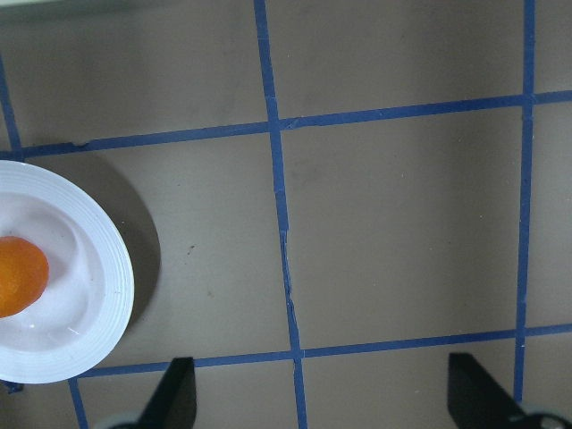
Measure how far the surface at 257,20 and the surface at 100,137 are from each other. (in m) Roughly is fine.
0.18 metres.

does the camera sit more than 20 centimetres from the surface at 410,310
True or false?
True.

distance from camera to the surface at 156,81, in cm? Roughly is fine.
38 centimetres.

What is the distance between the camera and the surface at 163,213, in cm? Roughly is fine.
41 centimetres.

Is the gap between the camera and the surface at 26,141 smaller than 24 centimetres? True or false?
False.

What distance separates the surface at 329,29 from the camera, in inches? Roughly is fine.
15 inches.

